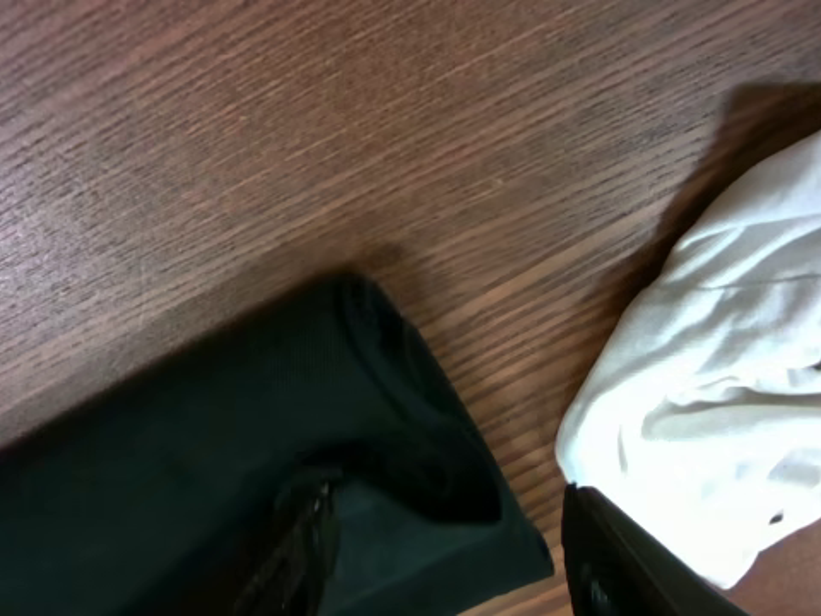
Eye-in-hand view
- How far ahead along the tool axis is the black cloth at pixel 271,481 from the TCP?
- 5.8 cm
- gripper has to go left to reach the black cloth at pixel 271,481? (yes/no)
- yes
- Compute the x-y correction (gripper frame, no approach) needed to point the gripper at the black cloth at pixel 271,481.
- left: 5.4 cm; down: 4.6 cm
